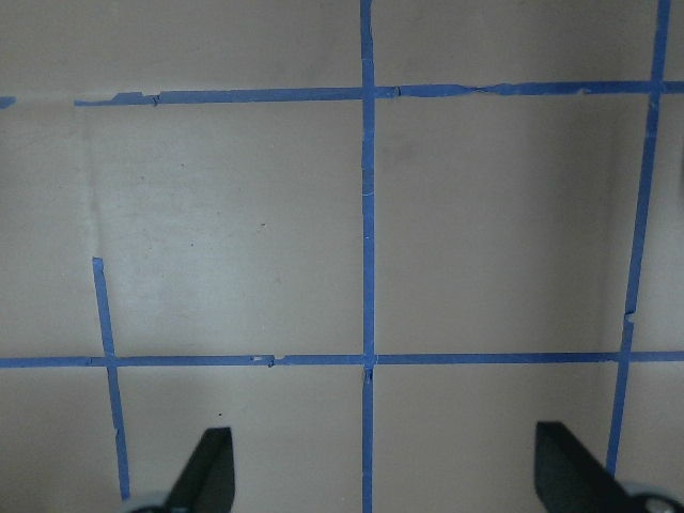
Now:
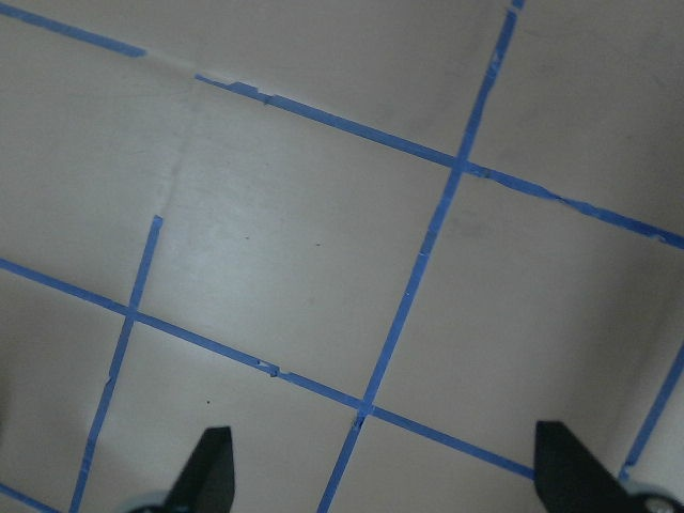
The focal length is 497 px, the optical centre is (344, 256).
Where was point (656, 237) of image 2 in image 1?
[581, 91]
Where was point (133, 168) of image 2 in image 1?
[51, 219]
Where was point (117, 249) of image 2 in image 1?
[70, 305]
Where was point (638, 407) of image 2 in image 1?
[620, 259]
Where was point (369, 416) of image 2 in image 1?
[375, 366]
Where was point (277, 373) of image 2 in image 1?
[274, 361]
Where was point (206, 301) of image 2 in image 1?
[178, 321]
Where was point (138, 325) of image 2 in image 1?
[122, 370]
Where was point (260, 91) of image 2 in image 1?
[145, 94]
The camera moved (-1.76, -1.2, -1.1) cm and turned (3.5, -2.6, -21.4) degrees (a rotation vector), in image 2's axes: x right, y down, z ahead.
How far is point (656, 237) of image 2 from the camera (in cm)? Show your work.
In image 1: (581, 91)
Lens distortion: small
Corrected for the turn = (581, 91) rotated by (-3.5, 2.6, 21.4) degrees = (645, 222)
Parallax in y = 222 - 237 = -15 px
Pixels from centre = 222 - 256 = -34 px
Depth = (focal length · move down - pixels from centre · move ahead) / parallax = (497 · (-1.2) - (-34) · (-1.1)) / (-15) = (-596.4 - 37.4) / (-15) = -633.8 / (-15) = 42.3 cm
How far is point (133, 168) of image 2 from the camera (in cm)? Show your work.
In image 1: (51, 219)
Lens distortion: small
Corrected for the turn = (51, 219) rotated by (-3.5, 2.6, 21.4) degrees = (109, 152)
Parallax in x = 109 - 133 = -24 px
Pixels from centre = 109 - 344 = -235 px
Depth = (focal length · move right - pixels from centre · move ahead) / parallax = (497 · (-1.76) - (-235) · (-1.1)) / (-24) = (-874.72 - 258.5) / (-24) = -1133.22 / (-24) = 47.2 cm
